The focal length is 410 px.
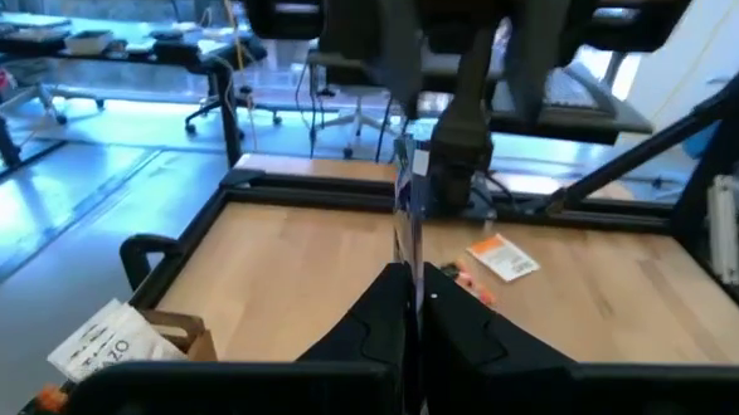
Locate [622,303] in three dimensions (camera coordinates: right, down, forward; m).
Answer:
(0.318, 0.121, 0.504)

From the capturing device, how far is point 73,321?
56.57 inches

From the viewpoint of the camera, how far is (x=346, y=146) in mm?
2659

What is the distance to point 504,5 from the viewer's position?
0.573ft

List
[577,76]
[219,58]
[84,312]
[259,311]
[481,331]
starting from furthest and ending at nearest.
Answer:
[219,58], [84,312], [577,76], [259,311], [481,331]

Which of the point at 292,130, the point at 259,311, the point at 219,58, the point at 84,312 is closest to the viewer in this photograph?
the point at 259,311

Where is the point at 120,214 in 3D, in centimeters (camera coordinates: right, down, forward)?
(-122.7, 3.4, 200.2)

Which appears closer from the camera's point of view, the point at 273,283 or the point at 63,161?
the point at 273,283

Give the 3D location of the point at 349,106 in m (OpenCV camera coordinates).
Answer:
(-0.147, -0.739, 2.980)

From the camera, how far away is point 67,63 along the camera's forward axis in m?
3.047

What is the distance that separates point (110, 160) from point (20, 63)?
120.7cm

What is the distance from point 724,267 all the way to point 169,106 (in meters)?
3.522

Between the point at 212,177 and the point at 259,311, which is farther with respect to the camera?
the point at 212,177

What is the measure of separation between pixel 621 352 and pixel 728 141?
1.147 ft

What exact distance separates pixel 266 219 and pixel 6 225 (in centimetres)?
198.6

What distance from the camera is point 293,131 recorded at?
9.362 ft

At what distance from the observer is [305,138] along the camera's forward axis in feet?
8.993

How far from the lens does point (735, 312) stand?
0.498 meters

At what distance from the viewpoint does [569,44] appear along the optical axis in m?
0.170

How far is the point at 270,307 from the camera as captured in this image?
474 mm

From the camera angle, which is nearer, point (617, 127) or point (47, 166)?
point (617, 127)

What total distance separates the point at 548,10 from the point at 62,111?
377.3 cm

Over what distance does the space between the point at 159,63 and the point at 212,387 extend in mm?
1899
